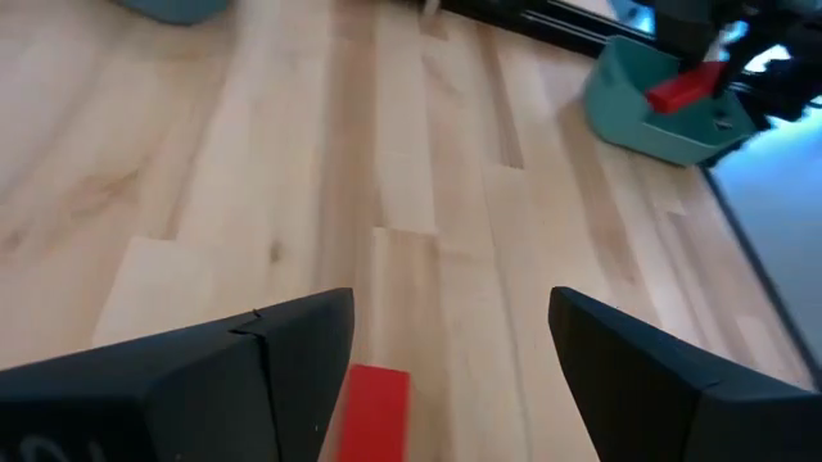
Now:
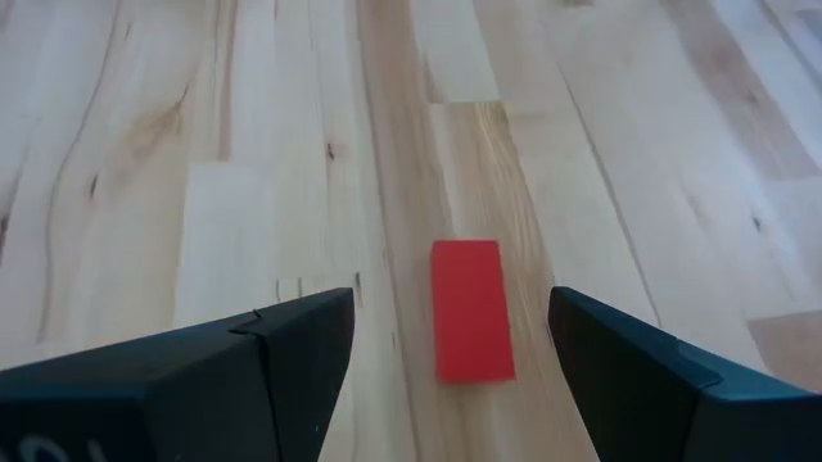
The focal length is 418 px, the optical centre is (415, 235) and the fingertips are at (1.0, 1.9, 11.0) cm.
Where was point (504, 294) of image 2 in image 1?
[406, 428]
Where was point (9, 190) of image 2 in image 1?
out of view
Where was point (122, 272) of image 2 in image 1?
[24, 339]
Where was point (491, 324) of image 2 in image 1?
[389, 456]
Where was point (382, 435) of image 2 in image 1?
out of view
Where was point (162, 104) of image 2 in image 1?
[118, 170]
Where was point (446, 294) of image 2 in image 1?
[354, 420]
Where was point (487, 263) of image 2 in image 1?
[396, 394]
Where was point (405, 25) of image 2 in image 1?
[368, 149]
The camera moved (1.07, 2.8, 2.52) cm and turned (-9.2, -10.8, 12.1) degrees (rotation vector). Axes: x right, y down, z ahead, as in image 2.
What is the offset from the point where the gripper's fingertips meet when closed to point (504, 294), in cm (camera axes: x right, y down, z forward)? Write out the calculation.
Same point in image 1: (406, 428)
Lens distortion: small
Without the rotation = (406, 428) rotated by (9.2, 10.8, -12.1) degrees = (516, 345)
Disparity in y = 345 - 294 = 51 px
Pixels from centre = 345 - 235 = 110 px
Depth = (focal length * move down - pixels from centre * move ahead) / disparity = (418 * 2.8 - 110 * 2.52) / 51 = (1170.4 - 277.2) / 51 = 893.2 / 51 = 17.5 cm
Right of the camera = (x - centre x) * depth / focal length = (504 - 415) * 17.5 / 418 = 3.7 cm
Down from the camera = (y - centre y) * depth / focal length = (294 - 235) * 17.5 / 418 = 2.5 cm
Offset = (right, down, depth) - fingertips = (3.7, 2.5, 17.5) - (1.0, 1.9, 11.0) = (2.7, 0.6, 6.5) cm
Between the fingers? no
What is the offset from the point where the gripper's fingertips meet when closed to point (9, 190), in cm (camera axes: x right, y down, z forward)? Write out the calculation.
Same point in image 1: out of view, so can't triangulate
Depth ~ 20.1 cm
Right of the camera ~ -19.8 cm
Down from the camera ~ -2.2 cm
Offset = (right, down, depth) - fingertips = (-19.8, -2.2, 20.1) - (1.0, 1.9, 11.0) = (-20.8, -4.1, 9.1) cm
Between the fingers? no
